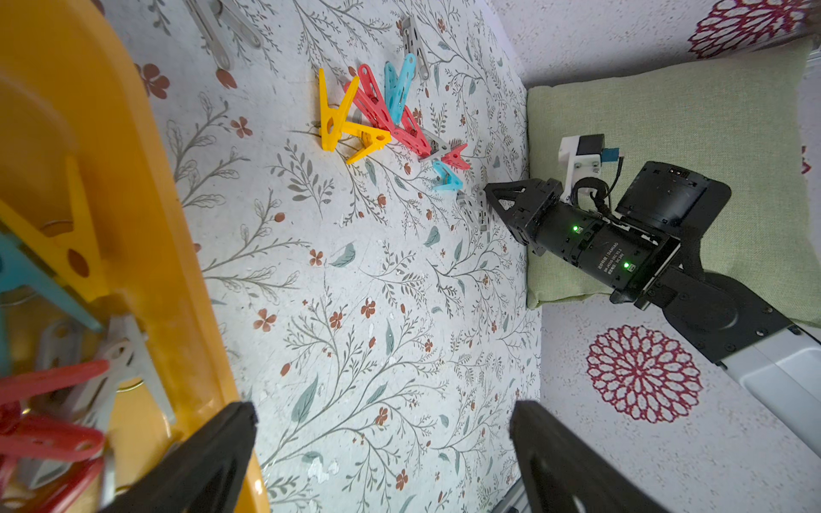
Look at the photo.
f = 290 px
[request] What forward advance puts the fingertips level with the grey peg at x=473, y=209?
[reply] 330 millimeters
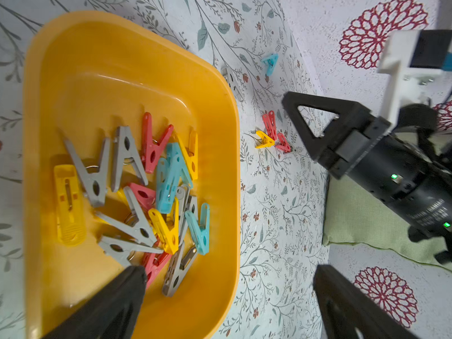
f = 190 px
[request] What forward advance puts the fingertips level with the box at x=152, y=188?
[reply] 106 millimeters
